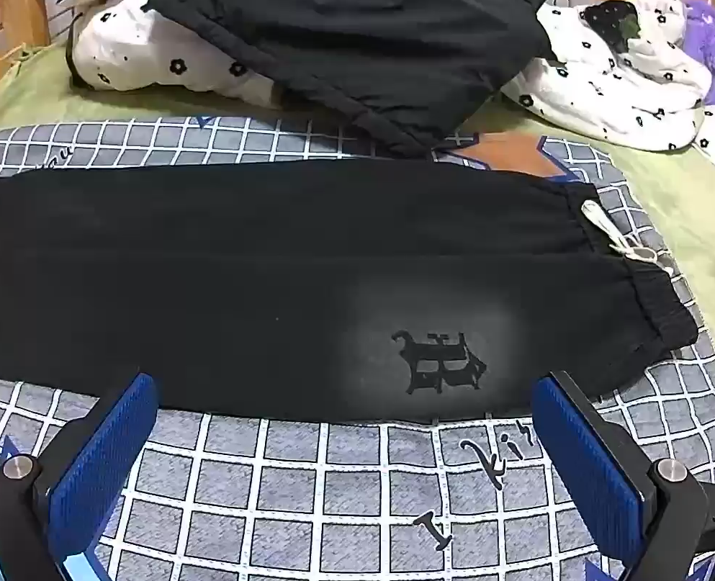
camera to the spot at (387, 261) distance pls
38.8 cm
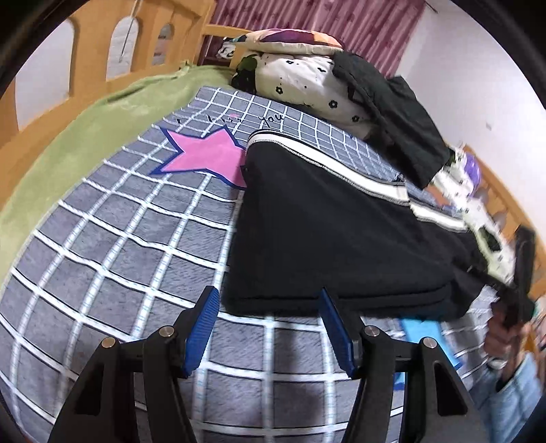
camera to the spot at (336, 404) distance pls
10.3 cm
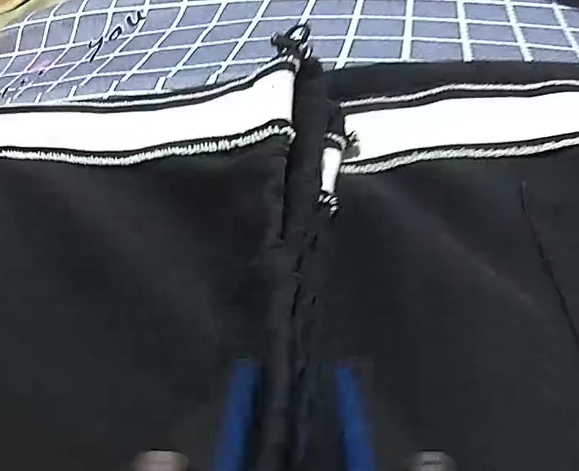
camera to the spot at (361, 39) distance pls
33.3 cm
